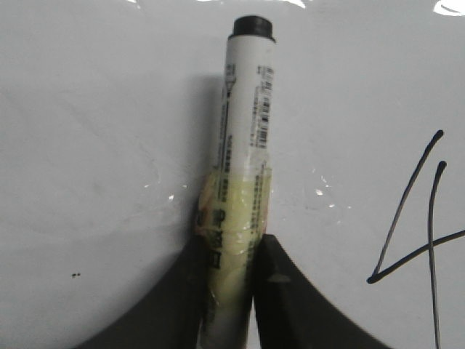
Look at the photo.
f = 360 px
Query: Sideways move to line up with the marker at (247, 109), please. (in millimeters) Roughly is fine. Reply in plain English.
Result: The lateral move that lines the hand up with the marker at (247, 109) is 4mm to the right.
Query: Tell me the distance from the viewpoint to the marker at (247, 109). (in millimeters) Roughly is fine. Reply in plain English.
Result: The camera's distance to the marker at (247, 109) comes out to 99mm.
